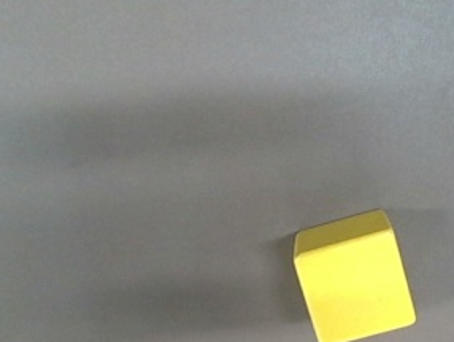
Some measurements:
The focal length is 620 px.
Operator: Quick check: the yellow block seen at column 350, row 271 wider than 71 millimetres?
Robot: No.
